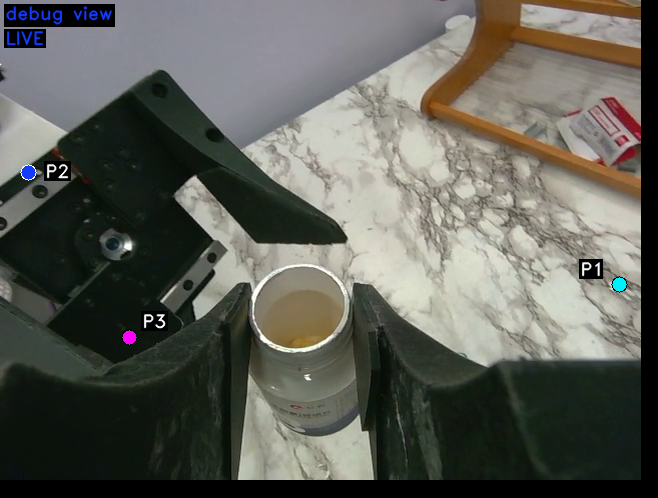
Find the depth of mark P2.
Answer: 16.6 cm
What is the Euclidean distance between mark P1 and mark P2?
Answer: 42.8 cm
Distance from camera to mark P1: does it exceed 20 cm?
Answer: yes
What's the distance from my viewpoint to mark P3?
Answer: 18.5 cm
